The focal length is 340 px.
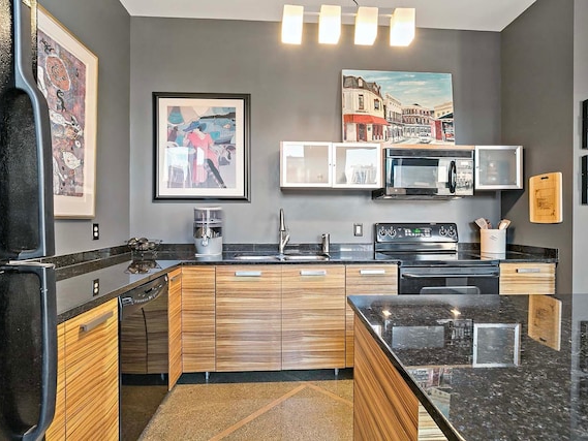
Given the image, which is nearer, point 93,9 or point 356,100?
point 93,9

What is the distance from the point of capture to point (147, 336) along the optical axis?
1782 mm

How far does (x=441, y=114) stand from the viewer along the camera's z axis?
10.2ft

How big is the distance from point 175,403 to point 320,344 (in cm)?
105

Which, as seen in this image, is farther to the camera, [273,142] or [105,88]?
[273,142]

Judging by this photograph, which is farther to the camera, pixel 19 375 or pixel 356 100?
pixel 356 100

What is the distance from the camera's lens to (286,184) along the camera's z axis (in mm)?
2800

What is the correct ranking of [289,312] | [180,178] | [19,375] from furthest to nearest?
1. [180,178]
2. [289,312]
3. [19,375]

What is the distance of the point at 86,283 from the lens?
1.57 m

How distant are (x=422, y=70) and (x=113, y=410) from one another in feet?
11.2

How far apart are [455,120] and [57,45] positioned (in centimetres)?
310

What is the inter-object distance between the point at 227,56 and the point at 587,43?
2.70 metres

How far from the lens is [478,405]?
1.84ft

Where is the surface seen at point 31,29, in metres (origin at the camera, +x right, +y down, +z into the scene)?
(-0.47, -0.34, 0.61)

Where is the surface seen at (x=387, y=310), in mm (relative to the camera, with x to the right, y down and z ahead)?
(310, 300, 1138)

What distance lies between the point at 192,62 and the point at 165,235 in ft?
5.05

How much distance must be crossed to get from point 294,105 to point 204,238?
141cm

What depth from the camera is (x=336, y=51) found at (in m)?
3.07

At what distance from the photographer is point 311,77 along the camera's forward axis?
3.06m

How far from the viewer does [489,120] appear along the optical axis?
320 cm

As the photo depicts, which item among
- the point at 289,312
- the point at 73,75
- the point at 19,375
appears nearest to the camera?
the point at 19,375

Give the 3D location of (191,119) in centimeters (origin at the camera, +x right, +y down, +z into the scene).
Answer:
(-89, -88, 296)

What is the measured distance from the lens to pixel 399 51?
3.13 meters
